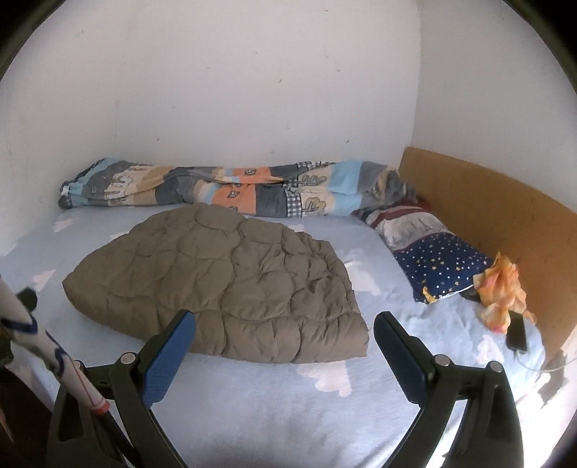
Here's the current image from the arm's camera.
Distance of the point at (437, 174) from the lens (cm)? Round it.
90 cm.
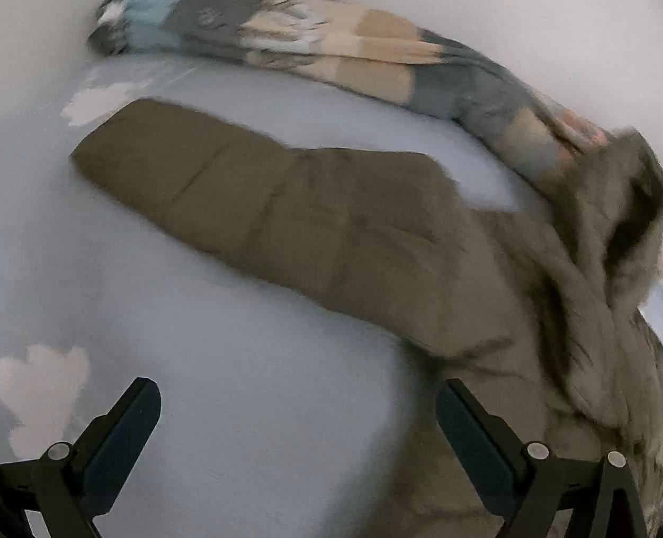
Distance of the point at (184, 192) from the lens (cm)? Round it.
25 cm.
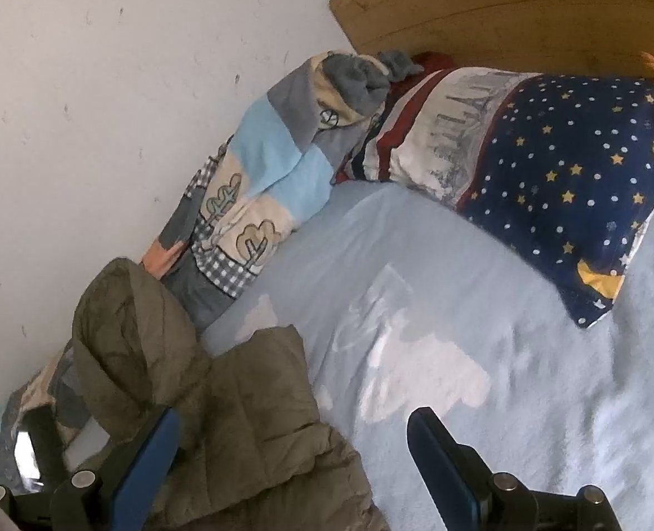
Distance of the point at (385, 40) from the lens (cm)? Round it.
82 cm.
